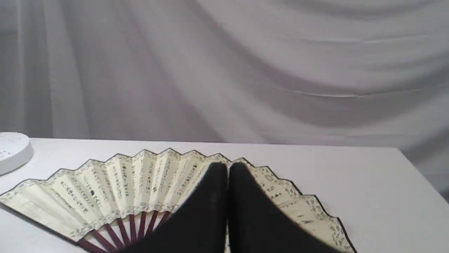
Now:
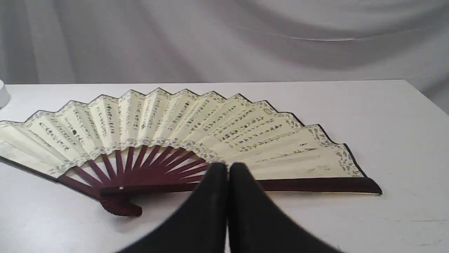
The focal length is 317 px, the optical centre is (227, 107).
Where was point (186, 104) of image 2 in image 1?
[194, 167]
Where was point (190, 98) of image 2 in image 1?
[198, 160]
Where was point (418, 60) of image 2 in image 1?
[416, 116]
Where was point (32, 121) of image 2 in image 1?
[54, 179]
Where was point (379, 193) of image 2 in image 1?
out of view
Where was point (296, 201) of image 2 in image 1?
out of view
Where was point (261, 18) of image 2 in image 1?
[266, 72]
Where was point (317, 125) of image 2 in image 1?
[314, 196]
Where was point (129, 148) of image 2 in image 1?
[142, 213]
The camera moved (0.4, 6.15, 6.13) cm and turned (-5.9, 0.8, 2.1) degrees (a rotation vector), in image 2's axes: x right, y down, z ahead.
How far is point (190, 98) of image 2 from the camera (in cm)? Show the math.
In image 1: (198, 160)
Lens distortion: small
Corrected for the turn = (198, 160) rotated by (5.9, -0.8, -2.1) degrees = (195, 128)
Disparity in y = 128 − 98 = 30 px
Pixels from centre = 128 − 107 = 21 px
Depth = (focal length × move down − pixels from centre × move ahead) / disparity = (317 × 6.15 − 21 × 6.13) / 30 = (1949.55 − 128.73) / 30 = 1820.82 / 30 = 60.7 cm
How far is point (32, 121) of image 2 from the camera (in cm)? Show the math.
In image 1: (54, 179)
Lens distortion: small
Corrected for the turn = (54, 179) rotated by (5.9, -0.8, -2.1) degrees = (54, 152)
Disparity in y = 152 − 121 = 31 px
Pixels from centre = 152 − 107 = 45 px
Depth = (focal length × move down − pixels from centre × move ahead) / disparity = (317 × 6.15 − 45 × 6.13) / 31 = (1949.55 − 275.85) / 31 = 1673.7 / 31 = 54.0 cm
